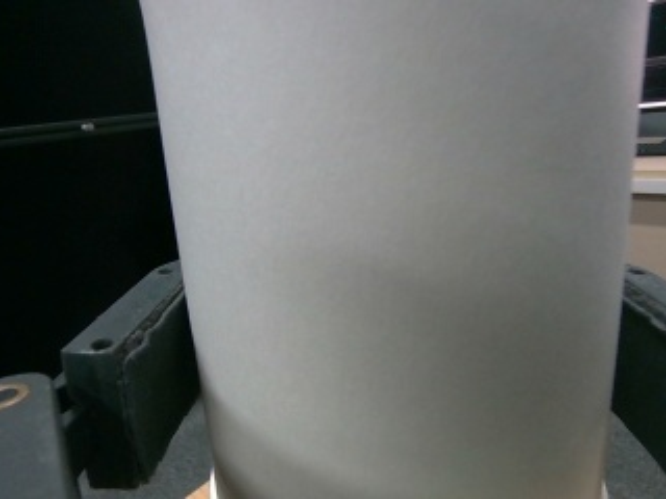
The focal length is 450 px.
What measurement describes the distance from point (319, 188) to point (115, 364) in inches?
1.53

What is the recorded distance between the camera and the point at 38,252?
1.057 meters

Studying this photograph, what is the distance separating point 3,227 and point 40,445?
1171mm

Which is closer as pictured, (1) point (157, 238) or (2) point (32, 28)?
(2) point (32, 28)

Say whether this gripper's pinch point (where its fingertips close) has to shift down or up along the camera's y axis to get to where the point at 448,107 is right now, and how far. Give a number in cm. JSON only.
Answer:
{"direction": "up", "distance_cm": 2.2}

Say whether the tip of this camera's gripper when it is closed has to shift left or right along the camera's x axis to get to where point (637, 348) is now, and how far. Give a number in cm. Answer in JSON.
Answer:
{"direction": "right", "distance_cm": 3.8}

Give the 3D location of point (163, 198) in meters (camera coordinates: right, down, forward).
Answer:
(-0.456, -0.138, 1.245)

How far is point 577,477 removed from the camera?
0.068 meters

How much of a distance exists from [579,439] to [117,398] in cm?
6.9

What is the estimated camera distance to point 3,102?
987mm

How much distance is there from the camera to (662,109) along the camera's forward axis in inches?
55.99

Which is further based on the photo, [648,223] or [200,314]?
[648,223]

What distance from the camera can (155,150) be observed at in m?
1.213

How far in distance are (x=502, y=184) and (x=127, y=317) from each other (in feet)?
0.195

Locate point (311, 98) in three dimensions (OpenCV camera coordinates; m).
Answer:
(-0.002, -0.017, 0.051)

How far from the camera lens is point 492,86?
0.048 m

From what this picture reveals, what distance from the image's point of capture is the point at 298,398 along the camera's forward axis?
62 millimetres

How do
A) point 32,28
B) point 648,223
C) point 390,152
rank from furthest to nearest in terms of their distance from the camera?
point 648,223 → point 32,28 → point 390,152

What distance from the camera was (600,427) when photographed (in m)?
0.071

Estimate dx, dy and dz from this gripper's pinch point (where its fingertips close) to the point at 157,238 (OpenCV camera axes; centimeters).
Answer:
(-48.8, -3.8, 113.5)

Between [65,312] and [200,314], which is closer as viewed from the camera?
[200,314]

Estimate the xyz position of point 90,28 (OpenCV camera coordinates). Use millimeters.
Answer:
(-568, -522, 1084)

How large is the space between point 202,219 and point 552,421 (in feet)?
0.186

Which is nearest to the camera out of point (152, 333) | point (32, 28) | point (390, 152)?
point (390, 152)

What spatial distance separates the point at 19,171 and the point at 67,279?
0.264m

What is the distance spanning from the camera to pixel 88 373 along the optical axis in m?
0.065

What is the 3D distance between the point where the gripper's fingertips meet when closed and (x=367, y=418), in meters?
0.056
